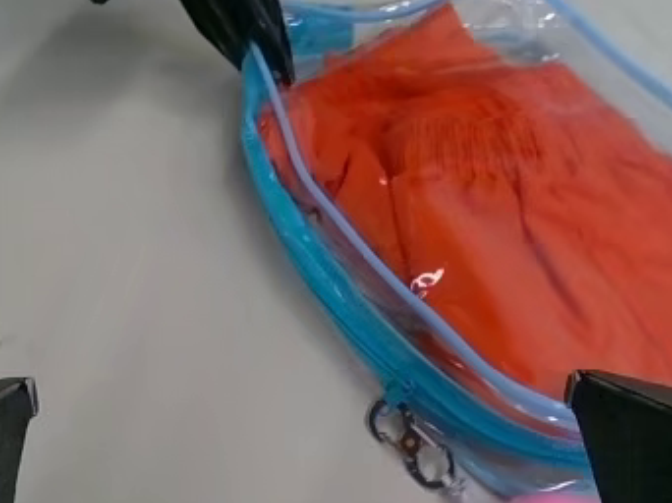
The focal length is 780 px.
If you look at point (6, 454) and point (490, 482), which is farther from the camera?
point (490, 482)

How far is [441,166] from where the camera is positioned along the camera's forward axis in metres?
0.297

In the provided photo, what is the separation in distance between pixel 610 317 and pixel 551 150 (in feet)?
0.250

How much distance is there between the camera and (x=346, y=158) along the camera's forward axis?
11.95 inches

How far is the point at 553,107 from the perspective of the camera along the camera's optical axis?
0.339 m

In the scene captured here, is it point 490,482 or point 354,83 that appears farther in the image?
point 354,83

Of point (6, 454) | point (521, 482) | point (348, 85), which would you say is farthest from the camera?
point (348, 85)

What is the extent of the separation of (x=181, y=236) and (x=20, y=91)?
13.3 centimetres

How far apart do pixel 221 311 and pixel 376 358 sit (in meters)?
0.064

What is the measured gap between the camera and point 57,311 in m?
0.287

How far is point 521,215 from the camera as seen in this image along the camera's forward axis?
11.41 inches

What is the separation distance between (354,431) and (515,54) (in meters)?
0.256

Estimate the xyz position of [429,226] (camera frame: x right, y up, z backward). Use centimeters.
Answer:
(3.2, 0.8, -27.7)

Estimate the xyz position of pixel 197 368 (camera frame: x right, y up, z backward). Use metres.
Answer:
(-0.049, -0.041, -0.272)

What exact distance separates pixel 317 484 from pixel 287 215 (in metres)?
0.100

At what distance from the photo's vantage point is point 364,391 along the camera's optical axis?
0.269 metres

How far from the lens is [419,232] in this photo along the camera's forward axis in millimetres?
276

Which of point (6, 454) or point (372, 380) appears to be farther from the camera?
point (372, 380)

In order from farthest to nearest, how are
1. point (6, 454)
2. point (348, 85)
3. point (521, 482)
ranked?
1. point (348, 85)
2. point (521, 482)
3. point (6, 454)

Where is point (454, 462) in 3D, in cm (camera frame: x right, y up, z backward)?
(3.8, -6.8, -25.0)

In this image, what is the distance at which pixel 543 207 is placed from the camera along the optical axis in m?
0.294

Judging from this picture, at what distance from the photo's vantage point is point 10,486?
0.090 metres

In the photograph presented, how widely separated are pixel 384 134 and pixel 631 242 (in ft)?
0.328
